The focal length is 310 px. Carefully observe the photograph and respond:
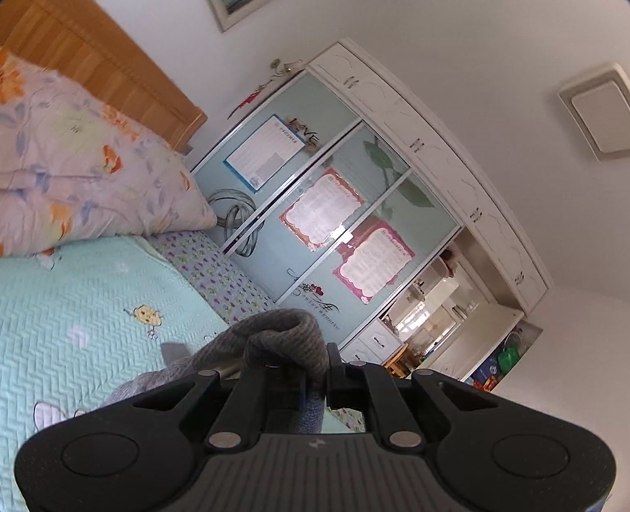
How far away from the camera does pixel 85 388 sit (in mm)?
372

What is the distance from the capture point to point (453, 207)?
2658mm

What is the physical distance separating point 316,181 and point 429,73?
4.585 feet

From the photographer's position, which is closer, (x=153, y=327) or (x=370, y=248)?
(x=153, y=327)

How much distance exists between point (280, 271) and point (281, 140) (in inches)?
45.25

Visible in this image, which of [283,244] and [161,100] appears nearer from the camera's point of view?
[161,100]

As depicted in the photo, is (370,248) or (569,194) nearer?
(569,194)

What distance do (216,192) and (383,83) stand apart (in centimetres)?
184.4

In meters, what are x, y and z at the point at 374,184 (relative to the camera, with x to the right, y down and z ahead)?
(0.524, -0.637, 2.659)

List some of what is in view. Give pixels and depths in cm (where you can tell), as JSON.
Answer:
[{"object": "wooden headboard", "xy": [106, 62], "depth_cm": 77.0}, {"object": "light green quilt", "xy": [66, 314], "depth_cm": 45.1}, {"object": "grey knitted garment", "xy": [280, 334]}]

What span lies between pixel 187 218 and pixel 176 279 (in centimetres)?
46.2

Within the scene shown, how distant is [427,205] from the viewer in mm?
2673

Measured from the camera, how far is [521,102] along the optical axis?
1.562 m

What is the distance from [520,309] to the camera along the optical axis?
110.24 inches

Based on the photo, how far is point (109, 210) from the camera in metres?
0.716

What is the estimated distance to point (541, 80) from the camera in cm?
126.8

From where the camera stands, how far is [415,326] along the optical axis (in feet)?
10.874

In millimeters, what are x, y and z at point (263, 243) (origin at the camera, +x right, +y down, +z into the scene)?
(-446, -108, 2670)
